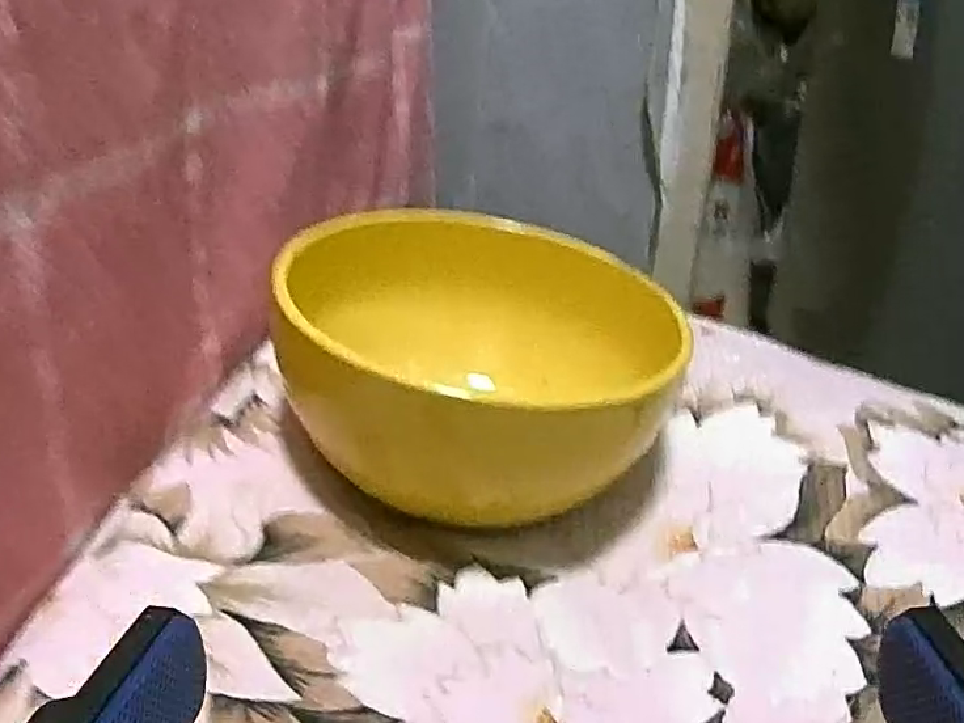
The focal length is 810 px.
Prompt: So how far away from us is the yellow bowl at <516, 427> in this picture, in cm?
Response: 21

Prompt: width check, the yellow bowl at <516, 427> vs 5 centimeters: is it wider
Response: yes

